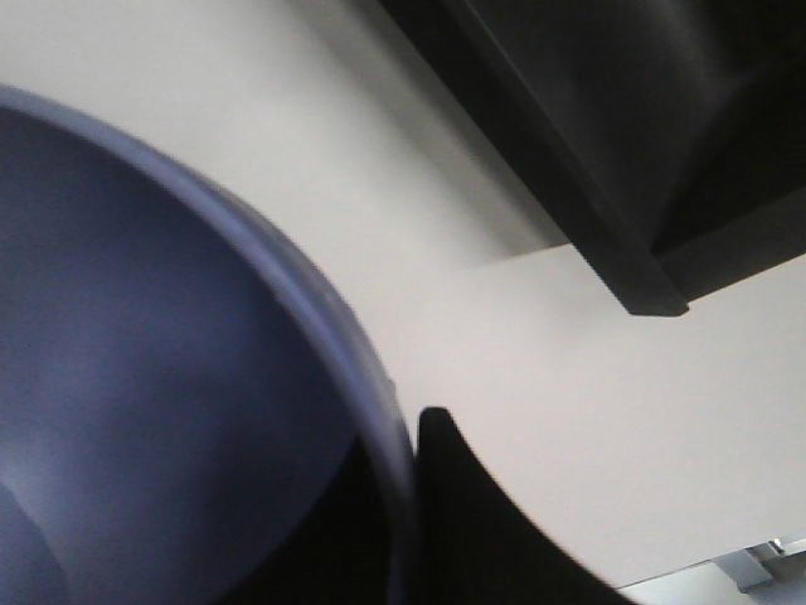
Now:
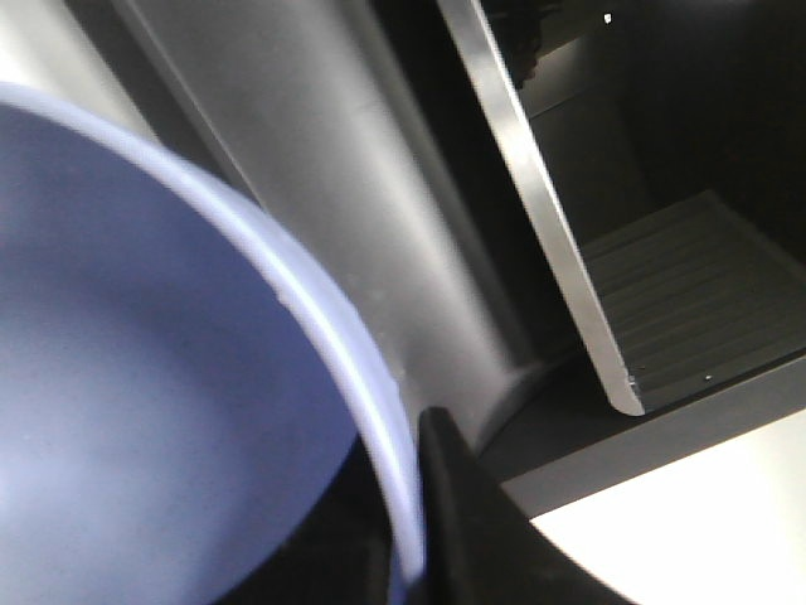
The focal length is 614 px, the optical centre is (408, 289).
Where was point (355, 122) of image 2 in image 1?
out of view
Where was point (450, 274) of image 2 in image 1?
out of view
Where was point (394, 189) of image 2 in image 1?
out of view
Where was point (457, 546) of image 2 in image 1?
on the gripper
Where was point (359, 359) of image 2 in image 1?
moved
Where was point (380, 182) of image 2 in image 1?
out of view
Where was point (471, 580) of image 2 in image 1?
on the gripper
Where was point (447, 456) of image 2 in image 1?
on the gripper
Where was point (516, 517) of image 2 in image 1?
on the gripper
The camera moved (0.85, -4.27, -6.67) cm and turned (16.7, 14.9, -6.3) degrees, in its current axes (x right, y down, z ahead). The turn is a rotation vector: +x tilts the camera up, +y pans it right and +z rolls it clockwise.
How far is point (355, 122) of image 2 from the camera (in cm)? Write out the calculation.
Match in image 1: out of view, so can't triangulate
Estimated depth ≈ 31.1 cm
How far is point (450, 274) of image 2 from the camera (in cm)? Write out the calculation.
Match in image 1: out of view, so can't triangulate
Estimated depth ≈ 34.7 cm
